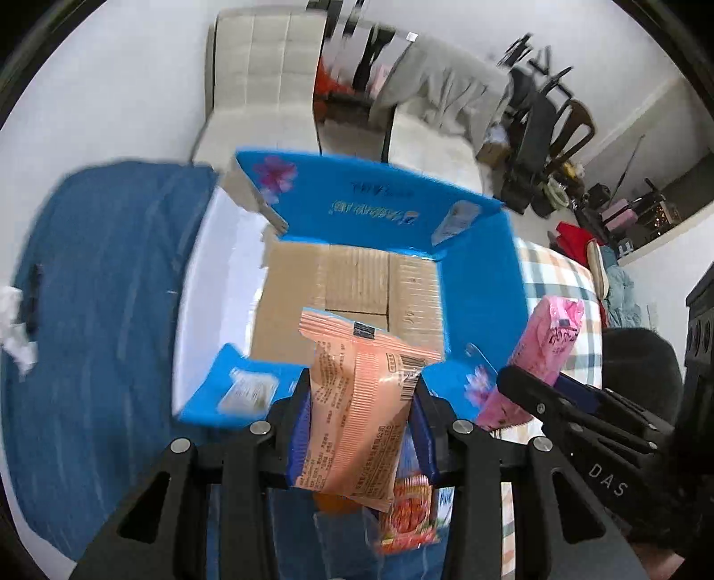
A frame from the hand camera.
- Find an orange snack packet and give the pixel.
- column 357, row 402
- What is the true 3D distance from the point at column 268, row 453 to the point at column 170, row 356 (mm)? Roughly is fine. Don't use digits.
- Two hundred sixty-nine millimetres
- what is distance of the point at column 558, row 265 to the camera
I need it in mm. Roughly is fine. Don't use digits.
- Four hundred seventy-one millimetres
